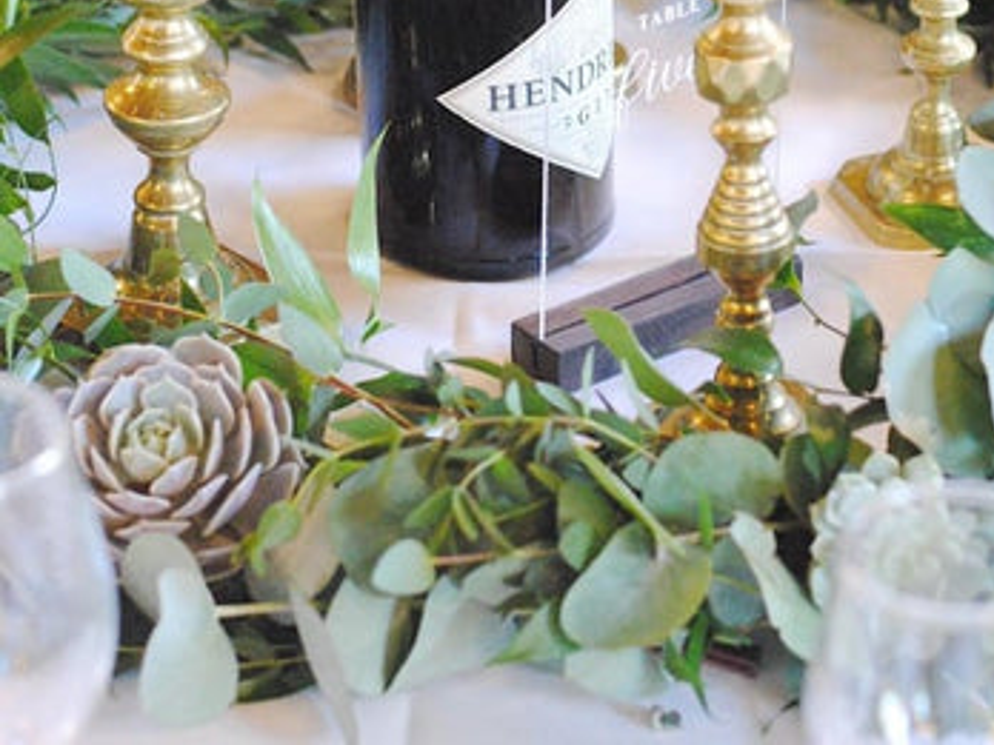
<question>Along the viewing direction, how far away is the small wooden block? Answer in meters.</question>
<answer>approximately 1.47m</answer>
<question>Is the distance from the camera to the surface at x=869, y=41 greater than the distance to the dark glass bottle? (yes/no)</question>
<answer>yes</answer>
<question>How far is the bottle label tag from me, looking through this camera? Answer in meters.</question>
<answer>approximately 1.45m</answer>
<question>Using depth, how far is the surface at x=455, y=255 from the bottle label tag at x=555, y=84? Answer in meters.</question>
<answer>approximately 0.10m</answer>
